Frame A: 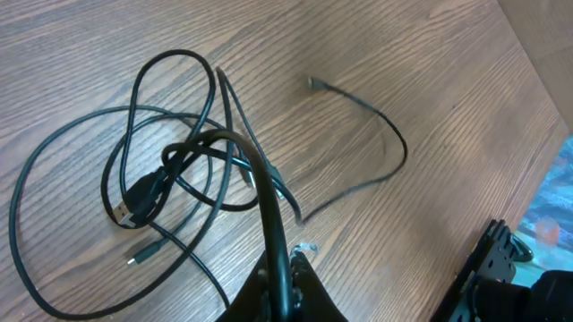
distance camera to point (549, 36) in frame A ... 639 millimeters
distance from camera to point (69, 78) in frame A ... 282 millimeters
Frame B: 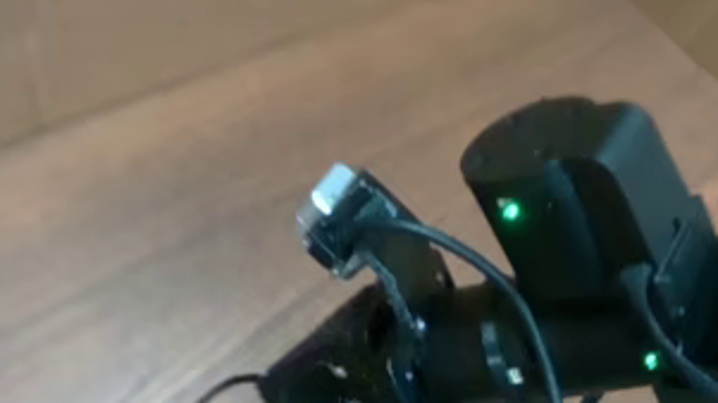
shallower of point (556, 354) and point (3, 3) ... point (556, 354)
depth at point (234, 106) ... 777 millimeters
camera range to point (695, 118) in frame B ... 936 millimeters
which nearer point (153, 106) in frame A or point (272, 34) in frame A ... point (153, 106) in frame A
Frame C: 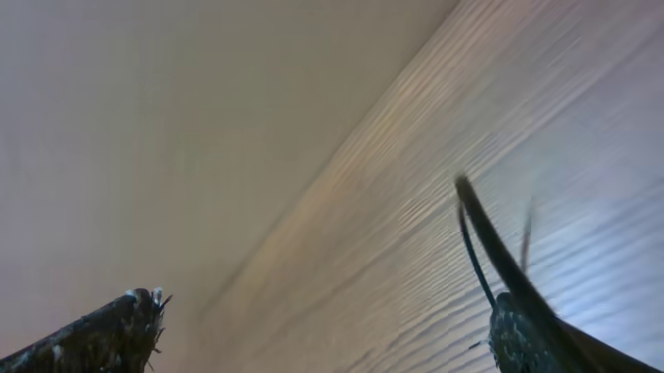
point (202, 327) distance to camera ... 787 millimeters
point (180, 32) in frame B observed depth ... 724 millimeters
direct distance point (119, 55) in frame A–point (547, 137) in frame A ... 852 millimeters
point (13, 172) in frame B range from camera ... 672 millimeters
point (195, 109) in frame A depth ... 330 millimeters
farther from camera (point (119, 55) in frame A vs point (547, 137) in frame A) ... point (547, 137) in frame A
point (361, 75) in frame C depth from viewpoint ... 405 millimeters
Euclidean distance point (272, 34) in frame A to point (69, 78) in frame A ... 239 millimeters
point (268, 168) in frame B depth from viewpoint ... 743 millimeters
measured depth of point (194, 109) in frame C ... 367 millimeters
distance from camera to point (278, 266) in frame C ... 572 millimeters
